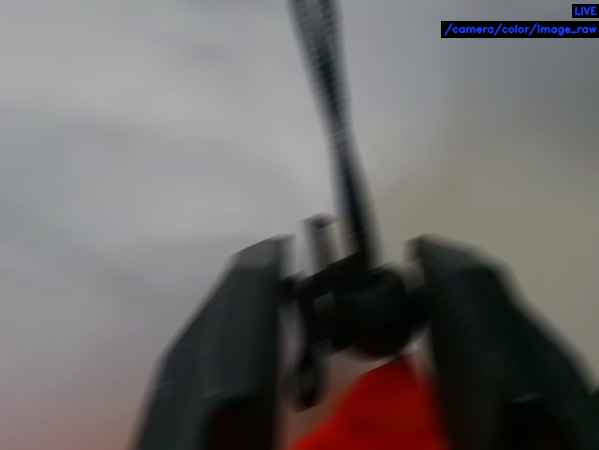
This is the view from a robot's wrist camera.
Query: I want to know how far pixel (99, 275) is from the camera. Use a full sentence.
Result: Measured from the camera, pixel (99, 275) is 100mm away.
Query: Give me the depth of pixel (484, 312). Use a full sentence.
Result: Pixel (484, 312) appears at a camera distance of 70mm.
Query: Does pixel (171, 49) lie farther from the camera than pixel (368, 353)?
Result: Yes
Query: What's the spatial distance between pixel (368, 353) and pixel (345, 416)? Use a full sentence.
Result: The distance of pixel (368, 353) from pixel (345, 416) is about 14mm.
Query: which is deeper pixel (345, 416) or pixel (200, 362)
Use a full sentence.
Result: Looking at pixel (345, 416) and pixel (200, 362), the one further back is pixel (345, 416).
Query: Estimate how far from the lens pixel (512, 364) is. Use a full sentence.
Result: Measured from the camera, pixel (512, 364) is 64mm away.
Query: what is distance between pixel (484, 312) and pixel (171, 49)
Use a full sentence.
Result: The segment joining pixel (484, 312) and pixel (171, 49) has a length of 104mm.
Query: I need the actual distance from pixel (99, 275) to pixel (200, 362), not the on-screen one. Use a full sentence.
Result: The 3D distance between pixel (99, 275) and pixel (200, 362) comes to 43mm.
